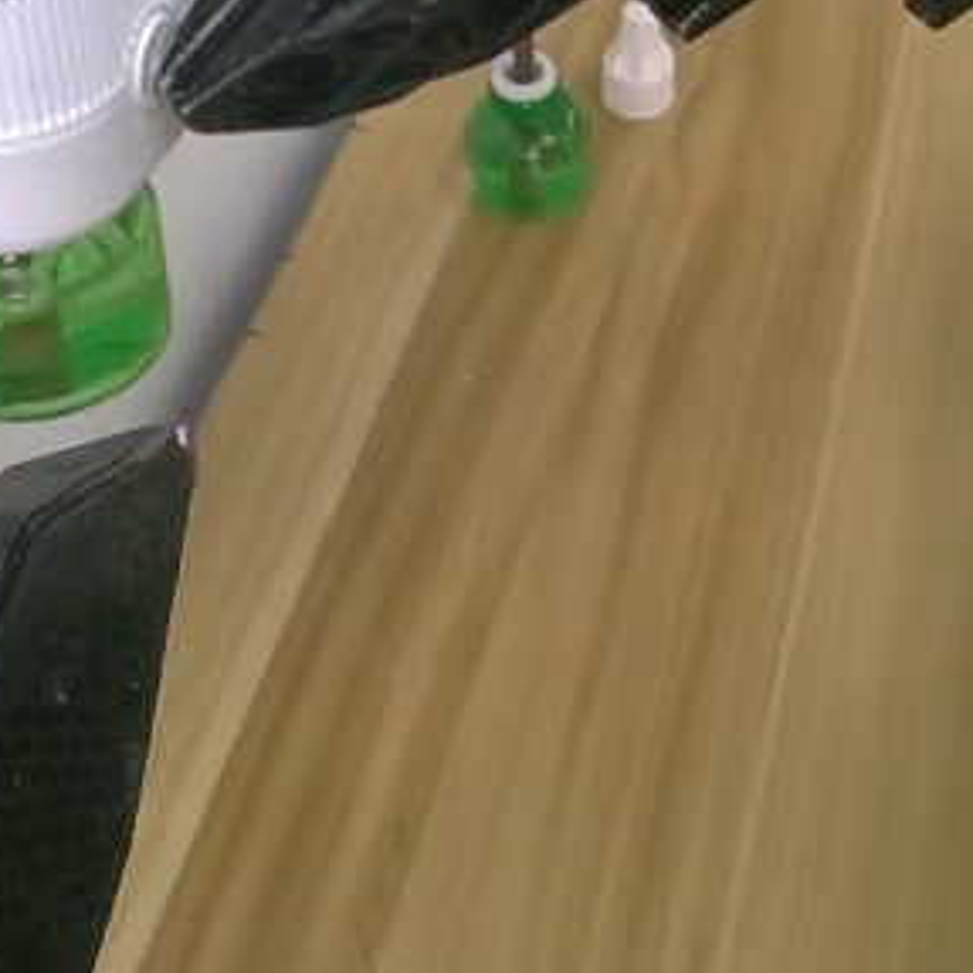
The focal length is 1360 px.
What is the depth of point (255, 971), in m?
0.336
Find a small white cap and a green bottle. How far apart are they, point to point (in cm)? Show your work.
Small white cap: at (639, 62), depth ≈ 49.5 cm
Green bottle: at (527, 133), depth ≈ 45.4 cm
Gap across the image ≈ 5.1 cm
Depth gap = 49.5 - 45.4 = 4.1 cm
Total distance = √(gap across the image² + depth gap²) = √(5.1² + 4.1²) = 6.5 cm
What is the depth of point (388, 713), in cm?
37.5
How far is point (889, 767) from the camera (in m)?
0.357
